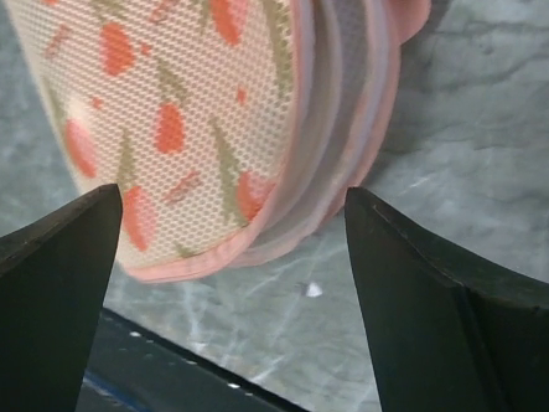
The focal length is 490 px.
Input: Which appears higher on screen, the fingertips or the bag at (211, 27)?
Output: the bag at (211, 27)
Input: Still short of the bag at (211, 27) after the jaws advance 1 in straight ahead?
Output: yes
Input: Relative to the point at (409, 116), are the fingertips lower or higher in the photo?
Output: lower
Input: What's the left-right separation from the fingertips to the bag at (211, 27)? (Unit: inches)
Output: left 0.3
